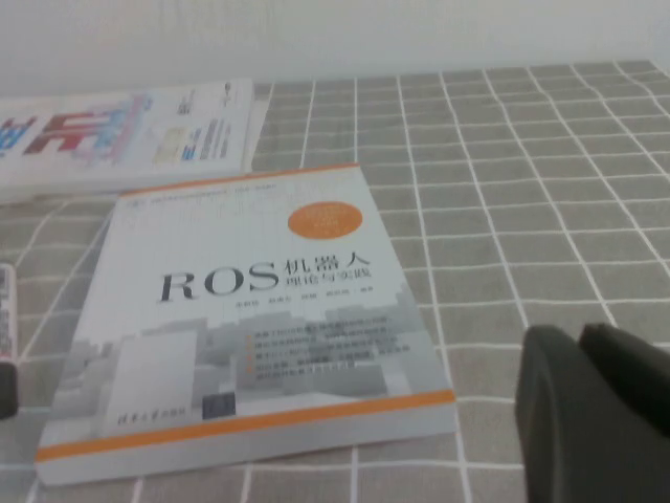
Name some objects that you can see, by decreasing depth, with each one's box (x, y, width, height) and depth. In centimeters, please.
white ROS book: [0, 80, 253, 121], 58.0 cm
white ROS book: [36, 165, 419, 319], 34.4 cm

